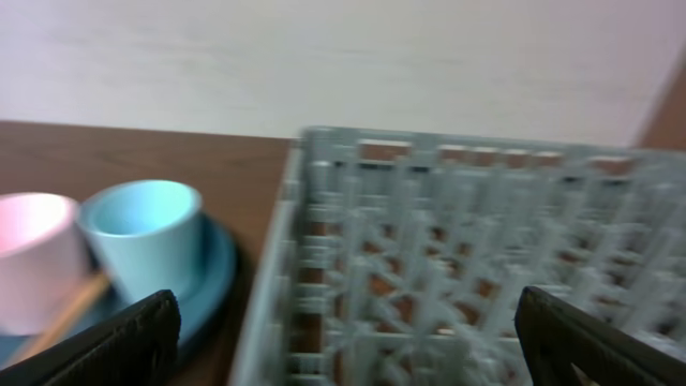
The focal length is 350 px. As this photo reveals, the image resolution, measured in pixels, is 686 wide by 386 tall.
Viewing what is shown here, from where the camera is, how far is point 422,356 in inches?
10.10

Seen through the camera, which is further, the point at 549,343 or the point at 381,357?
the point at 381,357

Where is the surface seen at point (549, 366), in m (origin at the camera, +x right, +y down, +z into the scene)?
(0.050, 0.042, 0.083)

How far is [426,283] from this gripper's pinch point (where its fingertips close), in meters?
0.157

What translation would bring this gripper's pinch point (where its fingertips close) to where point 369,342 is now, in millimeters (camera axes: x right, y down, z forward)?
(15, 42, 82)

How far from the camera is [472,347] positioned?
0.862 feet

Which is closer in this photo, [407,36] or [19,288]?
[19,288]

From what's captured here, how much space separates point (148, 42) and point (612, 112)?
0.782m

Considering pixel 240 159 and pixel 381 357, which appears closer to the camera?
pixel 381 357

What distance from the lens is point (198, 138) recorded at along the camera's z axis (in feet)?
1.911

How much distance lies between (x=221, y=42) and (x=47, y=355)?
0.553 m

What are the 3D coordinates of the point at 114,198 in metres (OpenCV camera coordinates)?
(-0.177, 0.006, 0.271)

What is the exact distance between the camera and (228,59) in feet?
1.788

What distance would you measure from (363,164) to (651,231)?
1.134 feet

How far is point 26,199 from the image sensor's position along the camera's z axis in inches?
10.02

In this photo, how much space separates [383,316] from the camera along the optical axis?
284 mm

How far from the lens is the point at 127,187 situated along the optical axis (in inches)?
10.94

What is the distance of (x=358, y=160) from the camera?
0.407 m

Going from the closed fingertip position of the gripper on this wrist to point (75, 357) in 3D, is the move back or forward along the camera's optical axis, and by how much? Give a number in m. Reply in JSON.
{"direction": "back", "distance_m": 0.034}

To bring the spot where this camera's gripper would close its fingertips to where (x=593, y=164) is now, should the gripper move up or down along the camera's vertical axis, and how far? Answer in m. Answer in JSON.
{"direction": "up", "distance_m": 0.068}

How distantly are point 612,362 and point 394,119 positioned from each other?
56.4 cm

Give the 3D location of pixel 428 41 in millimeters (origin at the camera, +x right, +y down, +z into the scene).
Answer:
(137, -233, 538)

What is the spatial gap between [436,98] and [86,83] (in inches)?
22.64

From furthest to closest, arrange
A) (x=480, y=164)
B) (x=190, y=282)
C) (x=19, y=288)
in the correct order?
(x=480, y=164)
(x=190, y=282)
(x=19, y=288)

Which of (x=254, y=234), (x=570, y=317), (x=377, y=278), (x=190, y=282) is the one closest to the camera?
(x=570, y=317)

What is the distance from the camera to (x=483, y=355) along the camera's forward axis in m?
0.260

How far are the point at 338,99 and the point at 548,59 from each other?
34.5 centimetres
